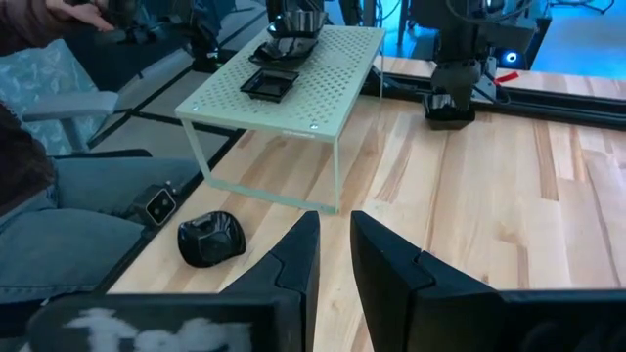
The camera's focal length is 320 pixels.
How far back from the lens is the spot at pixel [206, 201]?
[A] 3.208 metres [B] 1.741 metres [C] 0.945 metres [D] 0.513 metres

D

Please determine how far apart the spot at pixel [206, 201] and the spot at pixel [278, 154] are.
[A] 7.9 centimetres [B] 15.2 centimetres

B

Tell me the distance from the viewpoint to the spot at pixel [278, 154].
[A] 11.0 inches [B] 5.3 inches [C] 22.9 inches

C

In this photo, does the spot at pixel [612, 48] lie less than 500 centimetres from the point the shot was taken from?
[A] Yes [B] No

A

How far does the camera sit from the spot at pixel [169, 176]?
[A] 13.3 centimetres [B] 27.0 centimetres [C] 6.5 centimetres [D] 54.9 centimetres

D

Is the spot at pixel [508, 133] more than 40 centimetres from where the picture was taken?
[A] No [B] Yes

B

